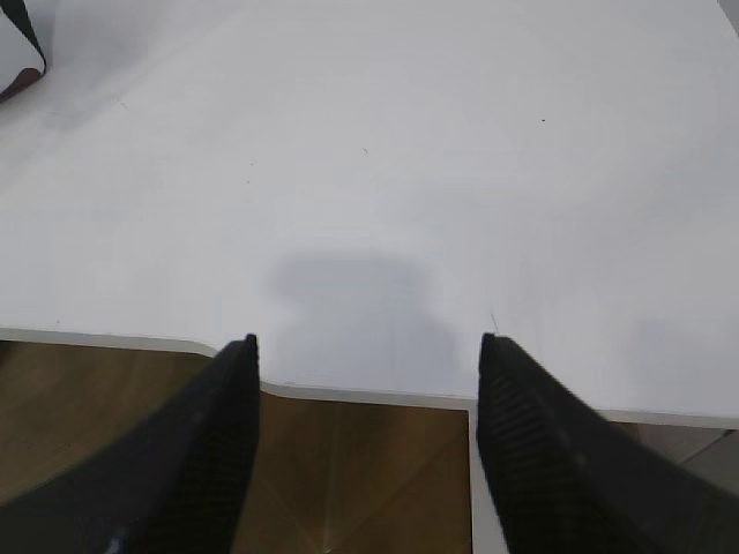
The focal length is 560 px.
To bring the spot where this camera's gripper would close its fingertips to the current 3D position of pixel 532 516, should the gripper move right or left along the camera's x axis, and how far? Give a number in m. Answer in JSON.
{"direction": "right", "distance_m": 0.026}

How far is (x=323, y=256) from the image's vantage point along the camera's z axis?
0.382 metres

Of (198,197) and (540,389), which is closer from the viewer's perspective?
(540,389)

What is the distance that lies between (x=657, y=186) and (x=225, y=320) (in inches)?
12.97

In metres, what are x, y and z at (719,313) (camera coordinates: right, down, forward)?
(0.224, 0.037, 0.368)

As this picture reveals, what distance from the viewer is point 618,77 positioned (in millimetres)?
506

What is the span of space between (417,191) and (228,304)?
160 mm

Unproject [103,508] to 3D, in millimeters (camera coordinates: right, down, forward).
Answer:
(-30, 28, 64)

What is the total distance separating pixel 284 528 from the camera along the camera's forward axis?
110.2cm

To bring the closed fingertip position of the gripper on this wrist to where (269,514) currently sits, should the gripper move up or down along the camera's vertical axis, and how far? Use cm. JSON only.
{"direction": "down", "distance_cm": 48.0}

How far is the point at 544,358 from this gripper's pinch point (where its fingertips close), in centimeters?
25.0

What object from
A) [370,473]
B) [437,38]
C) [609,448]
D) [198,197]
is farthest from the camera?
[370,473]

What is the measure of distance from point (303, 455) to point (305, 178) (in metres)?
0.904

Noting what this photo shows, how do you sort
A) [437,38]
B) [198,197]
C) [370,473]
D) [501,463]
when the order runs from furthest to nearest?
[370,473] > [437,38] > [198,197] > [501,463]

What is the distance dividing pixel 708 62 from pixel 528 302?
33.2 centimetres

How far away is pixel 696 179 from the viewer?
0.436 m

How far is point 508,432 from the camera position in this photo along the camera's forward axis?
0.328 ft

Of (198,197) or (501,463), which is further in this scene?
(198,197)

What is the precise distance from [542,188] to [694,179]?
119 mm

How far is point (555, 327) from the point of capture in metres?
0.357

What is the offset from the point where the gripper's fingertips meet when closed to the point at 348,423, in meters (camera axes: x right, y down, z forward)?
(-0.051, 0.338, 1.111)

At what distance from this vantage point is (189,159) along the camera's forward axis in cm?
42.9

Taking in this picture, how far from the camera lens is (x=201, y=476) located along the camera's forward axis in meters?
0.084

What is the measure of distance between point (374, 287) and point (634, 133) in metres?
0.262

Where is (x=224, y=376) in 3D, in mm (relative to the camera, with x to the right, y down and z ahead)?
(-25, 21, 98)

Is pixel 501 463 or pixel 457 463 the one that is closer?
pixel 501 463

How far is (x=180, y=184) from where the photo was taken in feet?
1.362
